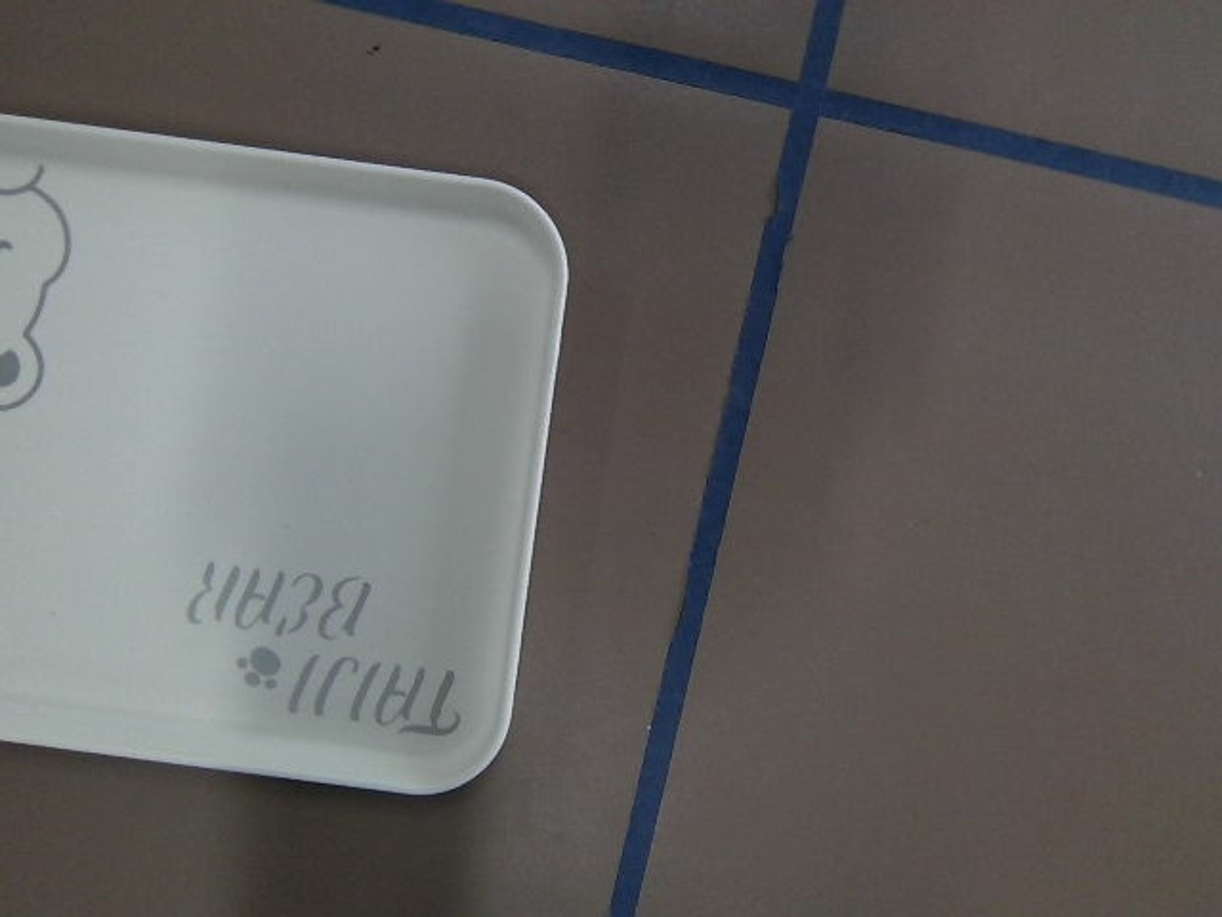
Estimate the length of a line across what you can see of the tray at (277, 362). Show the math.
True size ~ 22.7 cm
Opposite edges: (210, 767), (289, 155)
Size in pixels = sqrt((289 - 210)**2 + (767 - 155)**2) = 617 px
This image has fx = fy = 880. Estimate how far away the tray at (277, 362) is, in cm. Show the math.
Depth = focal length * true size / size in pixels = 880 * 22.7 / 617 = 32.4 cm
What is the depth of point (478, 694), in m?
0.33
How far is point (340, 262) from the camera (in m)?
0.32
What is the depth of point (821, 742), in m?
0.34
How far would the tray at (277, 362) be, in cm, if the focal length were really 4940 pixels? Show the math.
Depth = focal length * true size / size in pixels = 4940 * 22.7 / 617 = 181.7 cm
